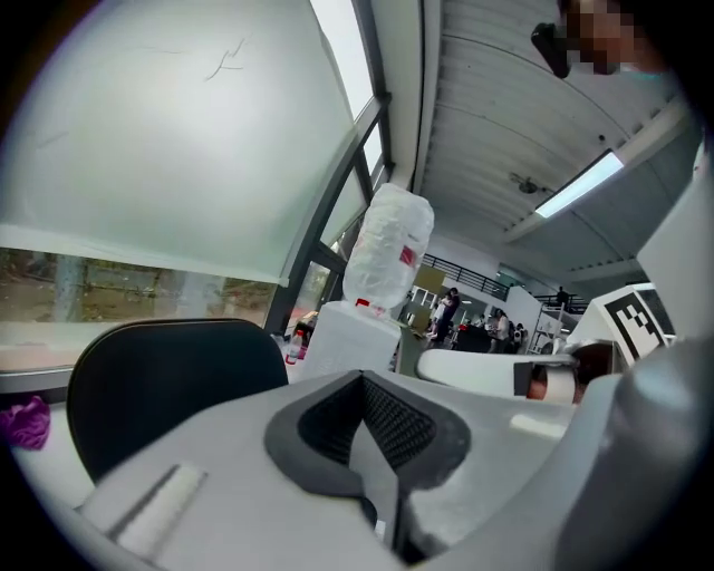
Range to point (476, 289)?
481 cm
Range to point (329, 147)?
83 cm
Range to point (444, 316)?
422 cm
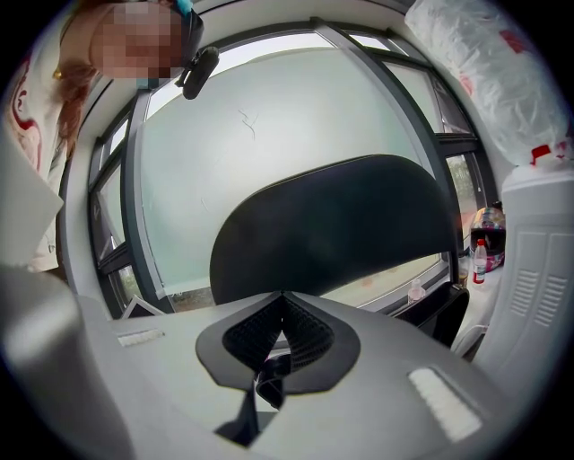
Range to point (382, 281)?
56 cm
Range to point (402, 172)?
16 cm
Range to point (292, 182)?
18 cm
